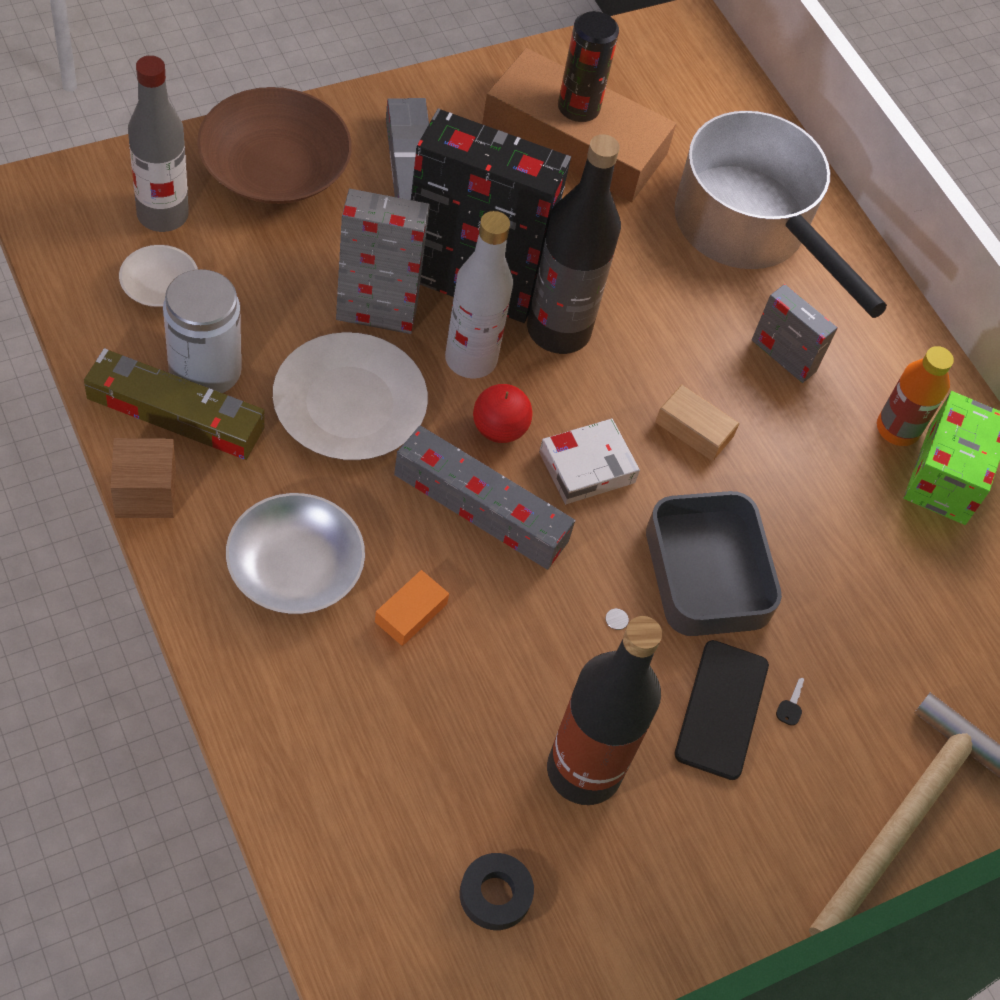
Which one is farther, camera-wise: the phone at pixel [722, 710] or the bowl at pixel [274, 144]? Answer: bowl
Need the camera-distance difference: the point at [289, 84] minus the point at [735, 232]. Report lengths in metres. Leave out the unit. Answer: 1.38
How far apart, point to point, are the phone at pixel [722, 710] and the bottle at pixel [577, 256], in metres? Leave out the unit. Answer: 0.50
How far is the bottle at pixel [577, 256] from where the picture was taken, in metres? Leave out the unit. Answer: 1.72
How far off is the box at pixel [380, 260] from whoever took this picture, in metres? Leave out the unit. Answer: 1.76
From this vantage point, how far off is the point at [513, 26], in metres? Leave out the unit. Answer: 3.46
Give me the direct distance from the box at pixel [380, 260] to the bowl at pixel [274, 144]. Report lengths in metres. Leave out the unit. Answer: 0.32
